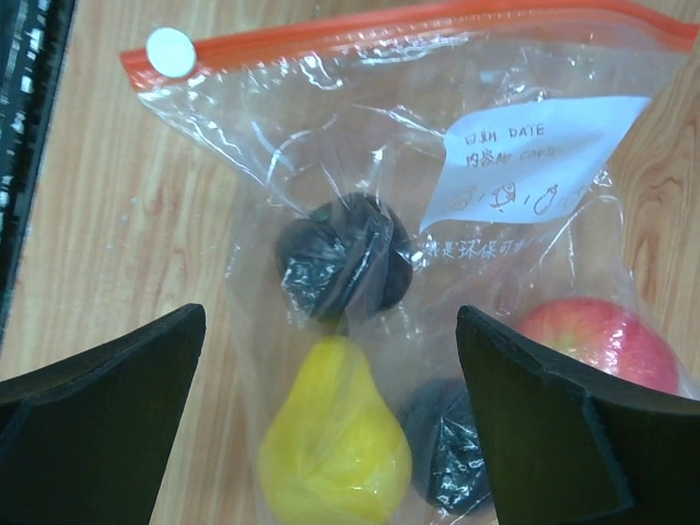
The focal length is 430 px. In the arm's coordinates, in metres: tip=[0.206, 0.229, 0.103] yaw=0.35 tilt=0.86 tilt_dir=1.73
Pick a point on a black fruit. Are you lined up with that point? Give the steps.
Black fruit: pixel (346, 254)
Where the gripper would land if lowered vertically: (311, 301)
Error right in the picture ~ 0.013 m
Error up in the picture ~ 0.021 m
Picture right, in the arm's axes = (cos(yaw), sin(yaw)) = (cos(0.35), sin(0.35)) = (0.939, 0.343)
Picture up, in the arm's axes = (-sin(yaw), cos(yaw)) = (-0.343, 0.939)
Move = error right * picture right + error up * picture up = 0.013 * (0.939, 0.343) + 0.021 * (-0.343, 0.939) = (0.005, 0.024) m
Goal = tip + move = (0.206, 0.229) + (0.005, 0.024) = (0.211, 0.253) m
Length of the move = sqrt(0.005**2 + 0.024**2) = 0.025 m
Lined up (within 0.02 m)? 0.025 >= 0.02, so no
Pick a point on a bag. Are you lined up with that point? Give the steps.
Bag: pixel (433, 194)
Where the gripper would land if lowered vertically: (311, 301)
Error right in the picture ~ 0.042 m
Error up in the picture ~ 0.044 m
Picture right, in the arm's axes = (cos(yaw), sin(yaw)) = (cos(0.35), sin(0.35)) = (0.939, 0.343)
Picture up, in the arm's axes = (-sin(yaw), cos(yaw)) = (-0.343, 0.939)
Move = error right * picture right + error up * picture up = 0.042 * (0.939, 0.343) + 0.044 * (-0.343, 0.939) = (0.024, 0.056) m
Goal = tip + move = (0.206, 0.229) + (0.024, 0.056) = (0.230, 0.285) m
Length of the move = sqrt(0.024**2 + 0.056**2) = 0.061 m
Lined up (within 0.02 m)? 0.061 >= 0.02, so no
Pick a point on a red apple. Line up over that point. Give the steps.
Red apple: pixel (602, 334)
Where the gripper would land if lowered vertically: (311, 301)
Error right in the picture ~ 0.134 m
Error up in the picture ~ -0.017 m
Picture right, in the arm's axes = (cos(yaw), sin(yaw)) = (cos(0.35), sin(0.35)) = (0.939, 0.343)
Picture up, in the arm's axes = (-sin(yaw), cos(yaw)) = (-0.343, 0.939)
Move = error right * picture right + error up * picture up = 0.134 * (0.939, 0.343) + (-0.017) * (-0.343, 0.939) = (0.132, 0.030) m
Goal = tip + move = (0.206, 0.229) + (0.132, 0.030) = (0.338, 0.259) m
Length of the move = sqrt(0.132**2 + 0.030**2) = 0.135 m
Already lined up (within 0.02 m)? 0.135 >= 0.02, so no
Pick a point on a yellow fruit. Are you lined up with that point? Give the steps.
Yellow fruit: pixel (334, 459)
Where the gripper would land if lowered vertically: (311, 301)
Error right in the picture ~ 0.006 m
Error up in the picture ~ -0.063 m
Picture right, in the arm's axes = (cos(yaw), sin(yaw)) = (cos(0.35), sin(0.35)) = (0.939, 0.343)
Picture up, in the arm's axes = (-sin(yaw), cos(yaw)) = (-0.343, 0.939)
Move = error right * picture right + error up * picture up = 0.006 * (0.939, 0.343) + (-0.063) * (-0.343, 0.939) = (0.027, -0.057) m
Goal = tip + move = (0.206, 0.229) + (0.027, -0.057) = (0.233, 0.172) m
Length of the move = sqrt(0.027**2 + (-0.057)**2) = 0.063 m
Lined up (within 0.02 m)? 0.063 >= 0.02, so no
